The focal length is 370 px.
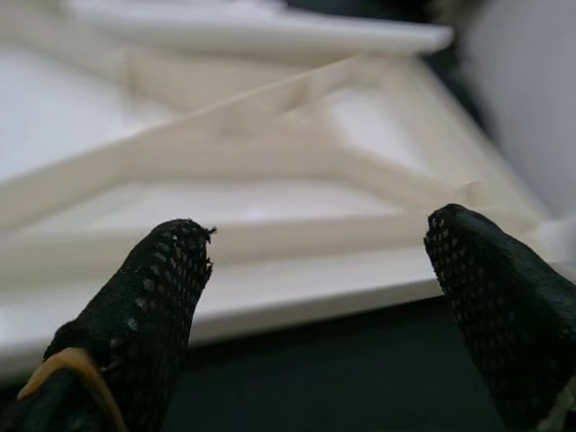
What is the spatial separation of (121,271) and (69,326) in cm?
1.5

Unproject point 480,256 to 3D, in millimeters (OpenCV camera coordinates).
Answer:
(40, 9, 76)

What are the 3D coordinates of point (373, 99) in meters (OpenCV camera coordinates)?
(0.078, -0.107, 0.339)

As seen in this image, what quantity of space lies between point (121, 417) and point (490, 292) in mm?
69

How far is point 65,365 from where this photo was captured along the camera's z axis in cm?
5.4

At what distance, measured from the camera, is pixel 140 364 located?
60 millimetres

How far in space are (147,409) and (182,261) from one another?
0.031 m

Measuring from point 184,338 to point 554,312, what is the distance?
0.070 m

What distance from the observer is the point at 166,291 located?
0.236 ft

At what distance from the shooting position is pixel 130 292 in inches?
2.49

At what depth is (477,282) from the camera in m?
0.076

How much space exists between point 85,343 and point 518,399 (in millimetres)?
72

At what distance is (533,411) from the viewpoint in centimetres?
6.0

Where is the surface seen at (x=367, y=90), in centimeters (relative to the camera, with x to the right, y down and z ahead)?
(7.5, -11.8, 34.8)

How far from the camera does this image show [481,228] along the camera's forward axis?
0.263ft

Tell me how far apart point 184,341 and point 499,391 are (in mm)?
63

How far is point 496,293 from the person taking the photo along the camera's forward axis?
70 mm

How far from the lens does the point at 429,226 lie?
99mm
